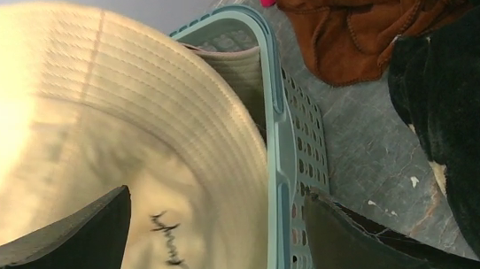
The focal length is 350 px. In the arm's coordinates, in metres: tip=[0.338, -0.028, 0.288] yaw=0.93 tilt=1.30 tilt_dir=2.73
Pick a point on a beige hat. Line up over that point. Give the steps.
Beige hat: pixel (81, 78)
Going straight down, the gripper lands at: (385, 242)
Error right in the image ≈ -0.081 m
Error up in the image ≈ 0.078 m
Image right, in the arm's axes = (cos(yaw), sin(yaw)) = (cos(0.93), sin(0.93)) = (0.598, 0.802)
Image up, in the arm's axes = (-sin(yaw), cos(yaw)) = (-0.802, 0.598)
Move = error right × image right + error up × image up = -0.081 × (0.598, 0.802) + 0.078 × (-0.802, 0.598) = (-0.111, -0.018) m
New position = tip + move = (0.338, -0.028) + (-0.111, -0.018) = (0.227, -0.046) m
Length of the move = √((-0.111)² + (-0.018)²) = 0.112 m
Lined up to begin with (within 0.02 m)? 0.112 ≥ 0.02, so no
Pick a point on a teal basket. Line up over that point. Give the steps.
Teal basket: pixel (231, 29)
Going straight down, the gripper lands at: (385, 242)
Error right in the image ≈ -0.068 m
Error up in the image ≈ 0.192 m
Image right, in the arm's axes = (cos(yaw), sin(yaw)) = (cos(0.93), sin(0.93)) = (0.598, 0.802)
Image up, in the arm's axes = (-sin(yaw), cos(yaw)) = (-0.802, 0.598)
Move = error right × image right + error up × image up = -0.068 × (0.598, 0.802) + 0.192 × (-0.802, 0.598) = (-0.195, 0.060) m
New position = tip + move = (0.338, -0.028) + (-0.195, 0.060) = (0.143, 0.032) m
Length of the move = √((-0.195)² + 0.060²) = 0.204 m
Lined up to begin with (within 0.02 m)? 0.204 ≥ 0.02, so no
